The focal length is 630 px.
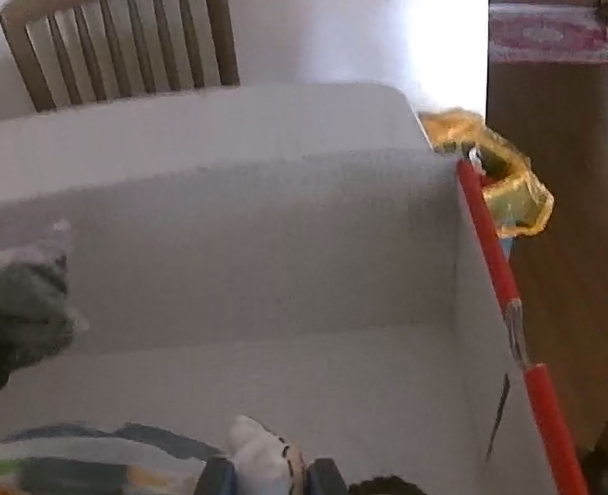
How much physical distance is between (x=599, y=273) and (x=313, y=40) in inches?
34.45

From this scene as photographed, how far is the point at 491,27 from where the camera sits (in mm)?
2543

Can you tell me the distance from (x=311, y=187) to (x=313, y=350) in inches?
3.77

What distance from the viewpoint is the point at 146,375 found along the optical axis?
334mm

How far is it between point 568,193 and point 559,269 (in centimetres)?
33.5

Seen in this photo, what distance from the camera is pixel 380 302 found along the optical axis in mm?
330

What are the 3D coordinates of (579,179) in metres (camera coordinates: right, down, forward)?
(0.814, -0.219, 1.730)

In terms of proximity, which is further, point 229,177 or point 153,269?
point 153,269

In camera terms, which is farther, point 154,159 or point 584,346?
point 584,346

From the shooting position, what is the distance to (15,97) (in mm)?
1314

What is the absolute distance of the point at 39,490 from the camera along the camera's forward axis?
21.2 cm

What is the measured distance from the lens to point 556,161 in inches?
71.13

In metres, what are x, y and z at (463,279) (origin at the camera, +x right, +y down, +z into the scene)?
(0.076, 0.014, 0.289)

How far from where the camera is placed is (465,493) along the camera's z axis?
0.260 meters

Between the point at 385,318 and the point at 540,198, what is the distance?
3.165 feet

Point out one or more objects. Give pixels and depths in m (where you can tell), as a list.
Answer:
- yellow bag [498,175]: 1.261 m
- brown bead bracelet [385,490]

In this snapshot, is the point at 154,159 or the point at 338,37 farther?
the point at 338,37

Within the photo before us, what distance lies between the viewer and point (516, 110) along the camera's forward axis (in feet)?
6.725
